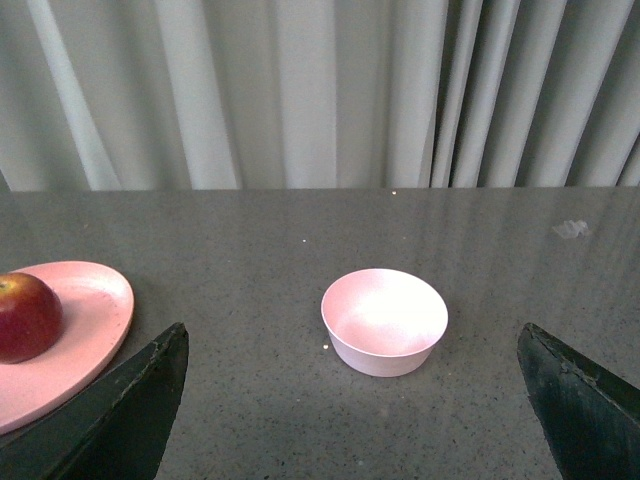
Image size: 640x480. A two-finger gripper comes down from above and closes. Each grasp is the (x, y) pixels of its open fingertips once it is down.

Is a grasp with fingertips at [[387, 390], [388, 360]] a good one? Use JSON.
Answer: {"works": true}

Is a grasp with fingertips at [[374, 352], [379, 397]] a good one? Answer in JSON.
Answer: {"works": true}

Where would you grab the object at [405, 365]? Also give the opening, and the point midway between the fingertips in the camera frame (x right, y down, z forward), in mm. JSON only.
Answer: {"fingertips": [[345, 389], [355, 341]], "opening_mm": 58, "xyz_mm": [28, 112, 373]}

